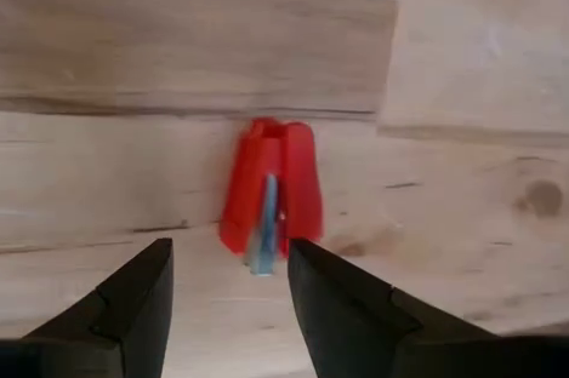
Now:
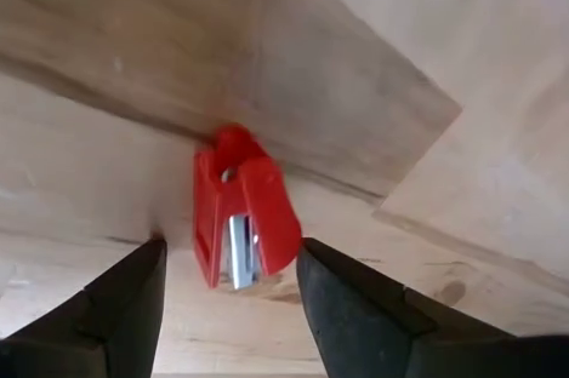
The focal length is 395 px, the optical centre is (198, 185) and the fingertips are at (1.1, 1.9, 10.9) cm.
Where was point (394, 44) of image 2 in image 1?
out of view
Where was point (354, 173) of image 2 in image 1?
[330, 98]
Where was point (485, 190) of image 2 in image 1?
[488, 69]
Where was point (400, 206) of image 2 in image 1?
[402, 116]
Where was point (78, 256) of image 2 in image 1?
[115, 256]
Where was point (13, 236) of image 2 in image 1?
[48, 251]
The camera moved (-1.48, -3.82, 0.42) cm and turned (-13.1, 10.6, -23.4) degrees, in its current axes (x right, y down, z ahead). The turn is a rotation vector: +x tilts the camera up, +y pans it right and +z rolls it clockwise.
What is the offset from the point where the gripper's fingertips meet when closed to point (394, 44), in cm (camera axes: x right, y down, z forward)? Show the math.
In image 1: out of view, so can't triangulate
Depth by eye: about 9.8 cm
Right of the camera = (x - centre x) * depth / focal length = (394 - 198) * 9.8 / 395 = 4.9 cm
Down from the camera = (y - centre y) * depth / focal length = (44 - 185) * 9.8 / 395 = -3.5 cm
Offset = (right, down, depth) - fingertips = (4.9, -3.5, 9.8) - (1.1, 1.9, 10.9) = (3.8, -5.4, -1.1) cm
Between the fingers? no
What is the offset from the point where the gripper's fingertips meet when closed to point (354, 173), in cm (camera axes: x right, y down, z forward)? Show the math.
In image 1: (330, 98)
Lens distortion: small
Without the rotation = (330, 98) rotated by (13.1, -10.6, 23.4) degrees = (302, 54)
Shift in y = 54 - 173 = -119 px
Pixels from centre = 54 - 185 = -131 px
Depth = (focal length * move down - pixels from centre * move ahead) / shift = (395 * (-3.82) - (-131) * 0.42) / (-119) = (-1508.9 - (-55.02)) / (-119) = -1453.88 / (-119) = 12.2 cm
Right of the camera = (x - centre x) * depth / focal length = (354 - 198) * 12.2 / 395 = 4.8 cm
Down from the camera = (y - centre y) * depth / focal length = (173 - 185) * 12.2 / 395 = -0.4 cm
Offset = (right, down, depth) - fingertips = (4.8, -0.4, 12.2) - (1.1, 1.9, 10.9) = (3.7, -2.3, 1.3) cm
Between the fingers? no
